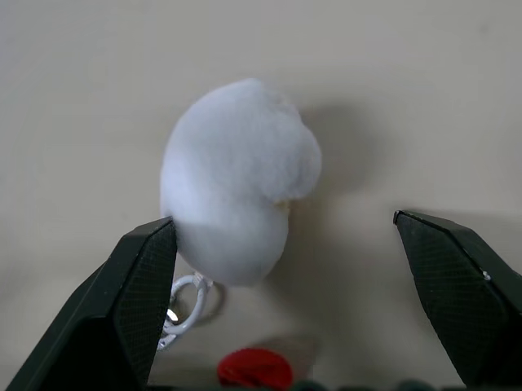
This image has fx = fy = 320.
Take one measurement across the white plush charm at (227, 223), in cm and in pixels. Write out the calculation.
True size ≈ 4.0 cm
Endpoints: (160, 191), (282, 251)
Size in the image = √((282 − 160)² + (251 − 191)²) = 136 px
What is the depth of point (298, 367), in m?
0.10
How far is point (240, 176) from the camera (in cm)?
8.5
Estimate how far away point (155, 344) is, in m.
0.08
